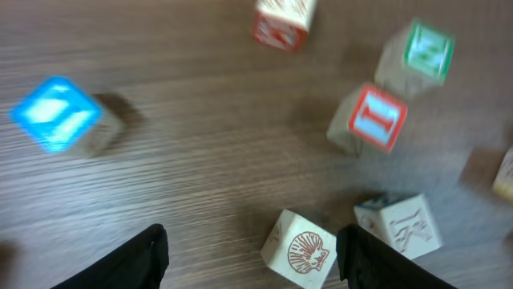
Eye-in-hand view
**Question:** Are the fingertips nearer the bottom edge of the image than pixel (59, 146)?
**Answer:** Yes.

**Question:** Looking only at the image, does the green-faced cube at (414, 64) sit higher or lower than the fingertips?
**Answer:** In the image, the green-faced cube at (414, 64) appears higher than the fingertips.

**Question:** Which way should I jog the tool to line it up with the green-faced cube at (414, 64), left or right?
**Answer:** I'm going with right.

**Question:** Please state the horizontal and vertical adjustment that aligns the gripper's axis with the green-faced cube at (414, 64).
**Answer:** The gripper should go 95 millimetres to the right and 47 millimetres up.

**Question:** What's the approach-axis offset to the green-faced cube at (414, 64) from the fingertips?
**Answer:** About 91 millimetres along the axis.

